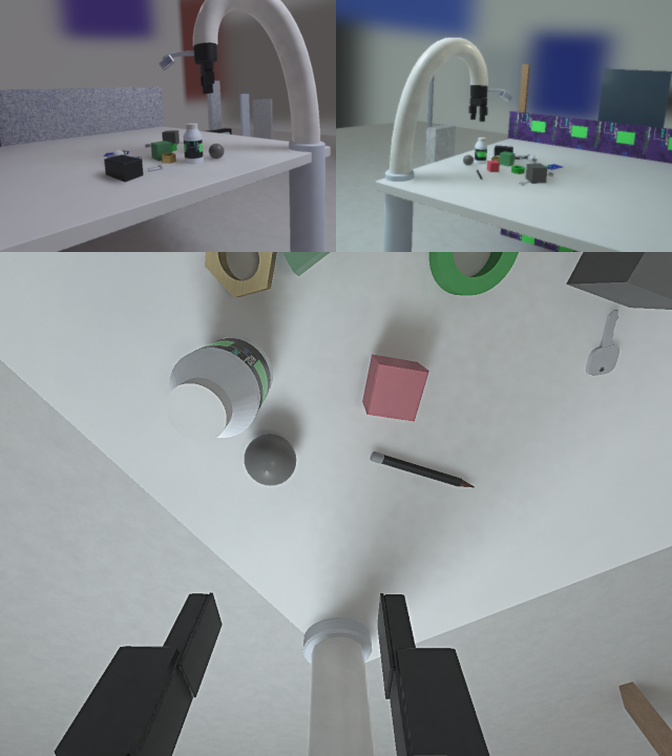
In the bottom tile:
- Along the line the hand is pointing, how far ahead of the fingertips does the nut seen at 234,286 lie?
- ~16.2 centimeters
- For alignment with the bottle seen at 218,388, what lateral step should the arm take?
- left: 4.6 centimeters
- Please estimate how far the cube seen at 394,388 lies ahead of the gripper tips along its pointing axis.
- ~15.1 centimeters
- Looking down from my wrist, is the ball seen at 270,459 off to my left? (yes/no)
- yes
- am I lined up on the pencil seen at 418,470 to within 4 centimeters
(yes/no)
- no
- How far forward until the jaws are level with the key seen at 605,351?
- ~19.1 centimeters
